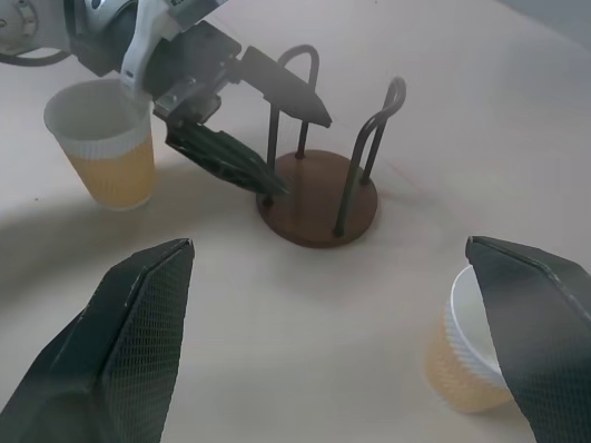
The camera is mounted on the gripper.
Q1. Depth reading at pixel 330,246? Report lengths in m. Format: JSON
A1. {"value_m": 0.36}

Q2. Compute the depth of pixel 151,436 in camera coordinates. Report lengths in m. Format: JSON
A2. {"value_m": 0.07}

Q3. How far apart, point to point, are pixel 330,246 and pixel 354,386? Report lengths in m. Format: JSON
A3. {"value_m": 0.11}

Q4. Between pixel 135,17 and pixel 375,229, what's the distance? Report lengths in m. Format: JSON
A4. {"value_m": 0.24}

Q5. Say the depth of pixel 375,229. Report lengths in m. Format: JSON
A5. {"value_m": 0.37}

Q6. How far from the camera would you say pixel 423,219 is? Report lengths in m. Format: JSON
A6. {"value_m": 0.38}

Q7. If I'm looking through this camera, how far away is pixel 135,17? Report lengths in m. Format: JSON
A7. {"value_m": 0.25}

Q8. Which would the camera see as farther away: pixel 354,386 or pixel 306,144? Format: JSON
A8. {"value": "pixel 306,144"}

